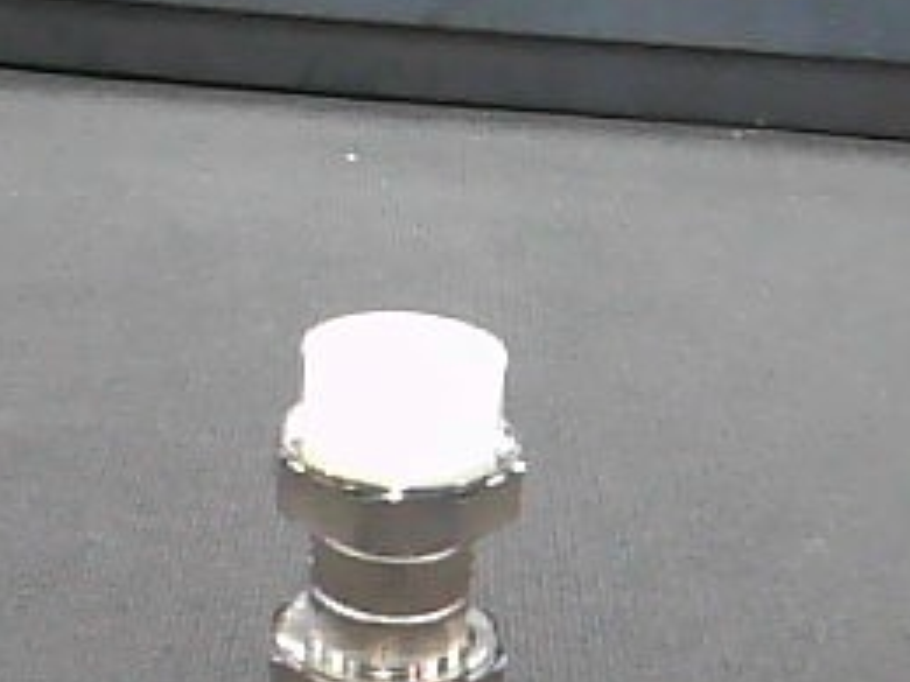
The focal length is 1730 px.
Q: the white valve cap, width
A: Around 3.9 centimetres
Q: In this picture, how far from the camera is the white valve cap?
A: Around 31.9 centimetres
